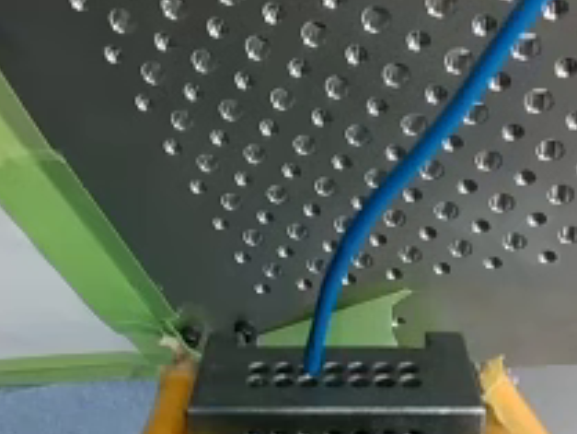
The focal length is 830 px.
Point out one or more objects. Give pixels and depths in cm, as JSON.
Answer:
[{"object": "green tape", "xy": [62, 230], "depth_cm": 36.3}]

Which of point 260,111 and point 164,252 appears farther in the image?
point 164,252

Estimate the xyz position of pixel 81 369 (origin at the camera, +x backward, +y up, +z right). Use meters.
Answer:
(-0.458, -0.084, -0.114)

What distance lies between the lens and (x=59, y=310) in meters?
0.41

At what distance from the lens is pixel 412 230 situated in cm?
31.4

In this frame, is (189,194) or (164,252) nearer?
(189,194)

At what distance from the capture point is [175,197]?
33.1 centimetres

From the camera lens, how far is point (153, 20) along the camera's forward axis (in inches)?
10.78

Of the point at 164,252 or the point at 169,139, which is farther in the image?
the point at 164,252

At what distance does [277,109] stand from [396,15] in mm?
56

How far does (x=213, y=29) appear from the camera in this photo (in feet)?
0.90

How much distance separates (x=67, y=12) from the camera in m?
0.28

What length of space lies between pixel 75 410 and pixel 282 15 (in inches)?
12.21

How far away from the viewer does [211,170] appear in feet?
1.04

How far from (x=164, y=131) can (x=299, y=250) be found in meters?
0.07

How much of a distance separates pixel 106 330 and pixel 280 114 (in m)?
0.18

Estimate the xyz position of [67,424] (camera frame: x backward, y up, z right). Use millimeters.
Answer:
(-493, -123, -131)

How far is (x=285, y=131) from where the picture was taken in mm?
294
